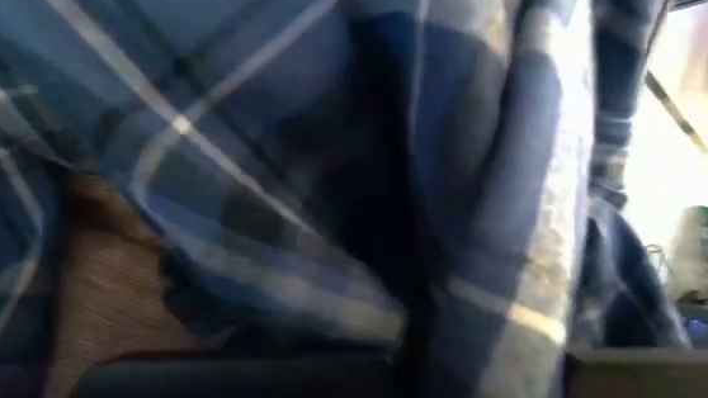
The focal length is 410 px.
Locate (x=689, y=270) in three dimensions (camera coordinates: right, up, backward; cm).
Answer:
(183.6, -39.2, -219.7)

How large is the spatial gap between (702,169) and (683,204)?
250 mm

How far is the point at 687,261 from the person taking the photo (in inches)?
85.59

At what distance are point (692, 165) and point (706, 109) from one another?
11.80 inches

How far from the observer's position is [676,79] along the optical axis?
1.93 metres

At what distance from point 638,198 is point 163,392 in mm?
2287

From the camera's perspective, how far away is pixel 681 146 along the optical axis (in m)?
2.04

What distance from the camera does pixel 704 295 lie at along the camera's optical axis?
2214mm

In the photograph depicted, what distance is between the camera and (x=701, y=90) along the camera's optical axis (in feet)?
6.76

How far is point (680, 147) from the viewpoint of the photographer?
2.03 m

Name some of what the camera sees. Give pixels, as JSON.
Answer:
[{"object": "plaid shirt", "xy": [466, 340]}]

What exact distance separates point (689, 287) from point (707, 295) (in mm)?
106

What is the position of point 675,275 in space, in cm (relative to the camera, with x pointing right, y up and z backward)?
(170.2, -40.6, -212.6)

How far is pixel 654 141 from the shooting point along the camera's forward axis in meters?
1.90

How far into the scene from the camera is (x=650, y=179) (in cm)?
191.5
